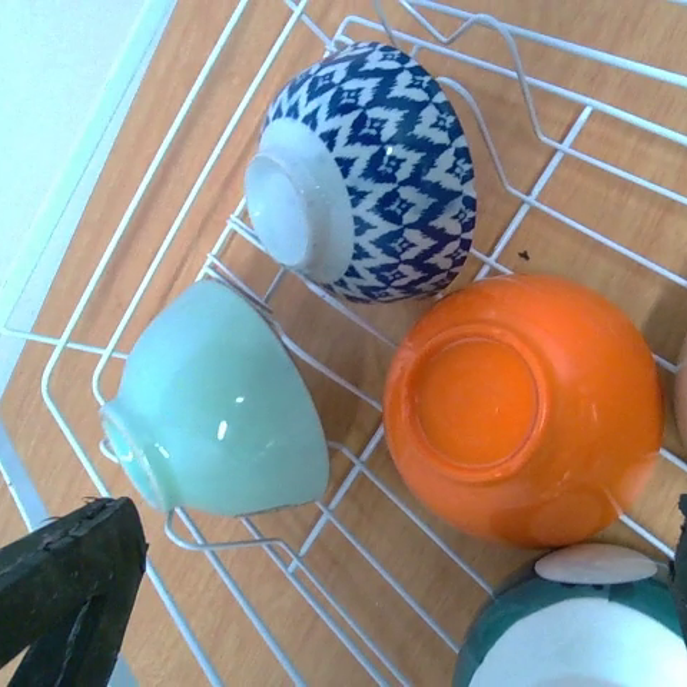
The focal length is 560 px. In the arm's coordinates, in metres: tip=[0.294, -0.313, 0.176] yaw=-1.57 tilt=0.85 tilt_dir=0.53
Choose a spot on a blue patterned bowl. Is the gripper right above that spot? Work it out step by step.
Blue patterned bowl: at (361, 192)
Where the gripper would land: (576, 511)
Offset right in the image ~ -0.058 m
Offset up in the image ~ 0.113 m
Image right, in the arm's axes = (cos(yaw), sin(yaw)) = (cos(-1.57), sin(-1.57)) = (0.001, -1.000)
Image up, in the arm's axes = (-sin(yaw), cos(yaw)) = (1.000, 0.001)
Move = offset right * image right + offset up * image up = -0.058 * (0.001, -1.000) + 0.113 * (1.000, 0.001) = (0.113, 0.058) m
Target = tip + move = (0.294, -0.313) + (0.113, 0.058) = (0.407, -0.255) m
Distance to move = sqrt(0.113**2 + 0.058**2) = 0.127 m
Lined up (within 0.02 m)? 0.127 >= 0.02, so no
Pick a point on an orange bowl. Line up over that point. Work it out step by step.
Orange bowl: at (525, 408)
Where the gripper would land: (576, 511)
Offset right in the image ~ -0.009 m
Offset up in the image ~ 0.034 m
Image right, in the arm's axes = (cos(yaw), sin(yaw)) = (cos(-1.57), sin(-1.57)) = (0.001, -1.000)
Image up, in the arm's axes = (-sin(yaw), cos(yaw)) = (1.000, 0.001)
Move = offset right * image right + offset up * image up = -0.009 * (0.001, -1.000) + 0.034 * (1.000, 0.001) = (0.034, 0.009) m
Target = tip + move = (0.294, -0.313) + (0.034, 0.009) = (0.328, -0.304) m
Distance to move = sqrt(0.034**2 + 0.009**2) = 0.035 m
Lined up to begin with (within 0.02 m)? 0.035 >= 0.02, so no
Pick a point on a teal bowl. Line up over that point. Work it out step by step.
Teal bowl: at (211, 421)
Where the gripper would land: (576, 511)
Offset right in the image ~ -0.127 m
Offset up in the image ~ 0.032 m
Image right, in the arm's axes = (cos(yaw), sin(yaw)) = (cos(-1.57), sin(-1.57)) = (0.001, -1.000)
Image up, in the arm's axes = (-sin(yaw), cos(yaw)) = (1.000, 0.001)
Move = offset right * image right + offset up * image up = -0.127 * (0.001, -1.000) + 0.032 * (1.000, 0.001) = (0.032, 0.127) m
Target = tip + move = (0.294, -0.313) + (0.032, 0.127) = (0.326, -0.186) m
Distance to move = sqrt(0.032**2 + 0.127**2) = 0.131 m
Lined up to begin with (within 0.02 m)? 0.131 >= 0.02, so no
